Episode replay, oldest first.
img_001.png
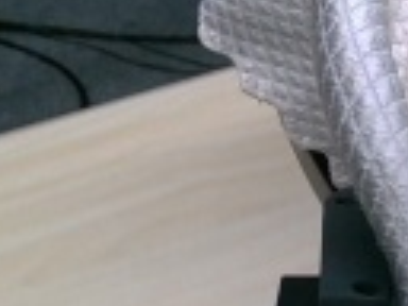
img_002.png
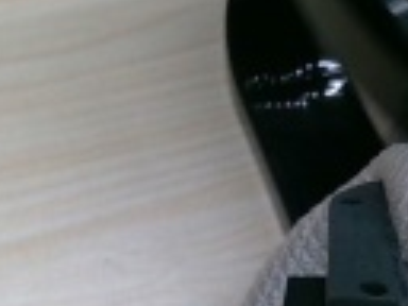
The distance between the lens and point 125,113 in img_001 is 46 centimetres.
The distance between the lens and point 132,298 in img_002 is 20 centimetres.
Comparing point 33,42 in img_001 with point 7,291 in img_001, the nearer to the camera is point 7,291 in img_001.
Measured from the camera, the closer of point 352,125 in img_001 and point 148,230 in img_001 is point 352,125 in img_001.
